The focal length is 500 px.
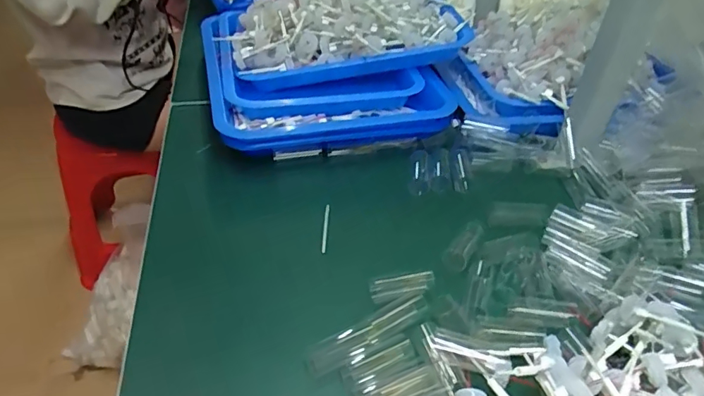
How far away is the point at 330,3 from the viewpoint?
2.001 feet

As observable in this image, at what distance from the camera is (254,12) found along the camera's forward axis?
0.64 metres

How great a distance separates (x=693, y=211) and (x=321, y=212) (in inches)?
13.59

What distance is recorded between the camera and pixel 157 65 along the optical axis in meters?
1.05

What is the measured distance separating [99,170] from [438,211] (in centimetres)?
92.8

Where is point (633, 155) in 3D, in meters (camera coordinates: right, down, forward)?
(0.285, -0.043, 0.509)

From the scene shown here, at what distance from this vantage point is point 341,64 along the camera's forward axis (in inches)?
22.62

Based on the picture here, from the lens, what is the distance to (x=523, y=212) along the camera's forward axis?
46.9 cm

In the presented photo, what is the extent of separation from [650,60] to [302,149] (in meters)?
0.48

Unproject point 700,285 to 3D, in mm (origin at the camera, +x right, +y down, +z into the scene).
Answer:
(286, 71, 412)

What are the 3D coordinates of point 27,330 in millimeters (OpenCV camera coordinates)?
(-1055, 430, 1632)

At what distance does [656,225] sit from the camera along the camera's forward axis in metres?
0.47

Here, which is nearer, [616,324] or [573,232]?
[616,324]

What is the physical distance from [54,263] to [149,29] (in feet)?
2.96

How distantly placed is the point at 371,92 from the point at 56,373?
3.448 ft

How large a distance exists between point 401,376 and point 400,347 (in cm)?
2.1

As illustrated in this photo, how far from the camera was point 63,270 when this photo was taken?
1.53 m

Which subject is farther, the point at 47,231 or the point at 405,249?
the point at 47,231

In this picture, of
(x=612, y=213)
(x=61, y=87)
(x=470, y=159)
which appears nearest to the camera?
(x=612, y=213)

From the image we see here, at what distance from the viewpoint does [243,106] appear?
1.779 feet

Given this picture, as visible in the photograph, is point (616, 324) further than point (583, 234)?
No

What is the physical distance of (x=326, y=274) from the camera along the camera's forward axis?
1.335 feet

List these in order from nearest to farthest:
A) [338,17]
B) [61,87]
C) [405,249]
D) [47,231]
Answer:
[405,249] → [338,17] → [61,87] → [47,231]
